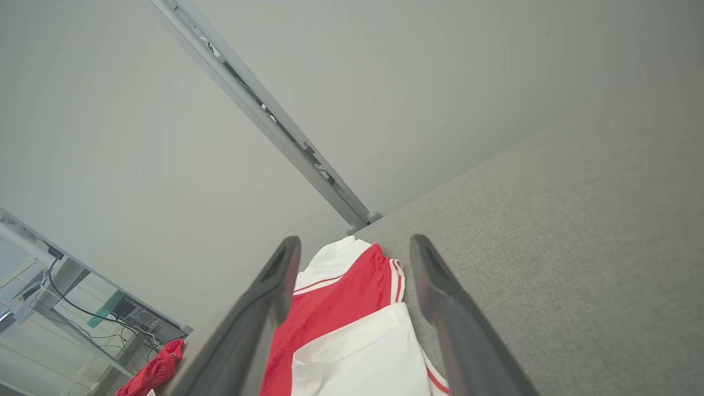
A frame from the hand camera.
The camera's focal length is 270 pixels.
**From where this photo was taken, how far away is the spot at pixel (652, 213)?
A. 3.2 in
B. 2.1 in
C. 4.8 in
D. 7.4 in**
D. 7.4 in

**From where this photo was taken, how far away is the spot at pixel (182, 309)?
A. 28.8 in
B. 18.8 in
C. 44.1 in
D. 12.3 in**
C. 44.1 in

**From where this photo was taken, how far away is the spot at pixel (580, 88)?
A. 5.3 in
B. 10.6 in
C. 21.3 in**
C. 21.3 in

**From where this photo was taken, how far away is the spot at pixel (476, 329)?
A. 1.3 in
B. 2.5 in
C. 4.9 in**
B. 2.5 in

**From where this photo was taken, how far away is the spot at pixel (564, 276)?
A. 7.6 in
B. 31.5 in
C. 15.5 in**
A. 7.6 in

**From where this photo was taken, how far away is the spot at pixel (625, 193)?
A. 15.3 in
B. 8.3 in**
B. 8.3 in

